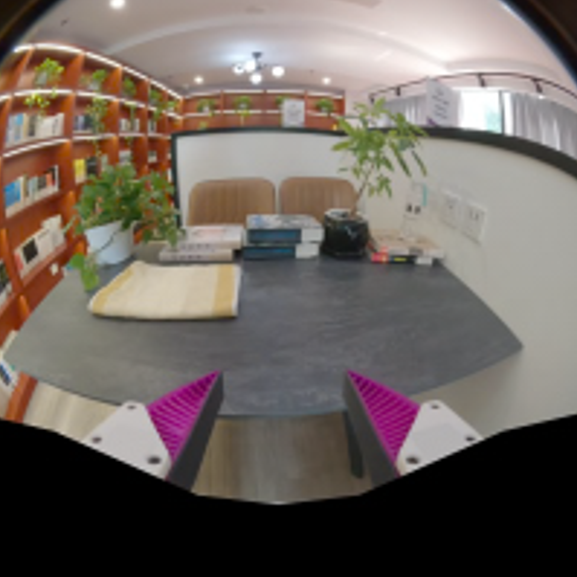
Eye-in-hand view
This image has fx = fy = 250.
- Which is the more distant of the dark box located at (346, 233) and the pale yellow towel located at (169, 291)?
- Farther: the dark box
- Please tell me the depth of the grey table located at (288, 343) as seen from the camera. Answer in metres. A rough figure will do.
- The depth is 0.42 metres.
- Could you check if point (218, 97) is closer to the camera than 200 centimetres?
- No
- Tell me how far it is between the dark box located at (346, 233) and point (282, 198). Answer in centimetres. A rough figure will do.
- It's about 63 centimetres.
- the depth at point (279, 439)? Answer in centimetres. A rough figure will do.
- Looks like 94 centimetres.
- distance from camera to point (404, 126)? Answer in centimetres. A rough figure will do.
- Roughly 53 centimetres.
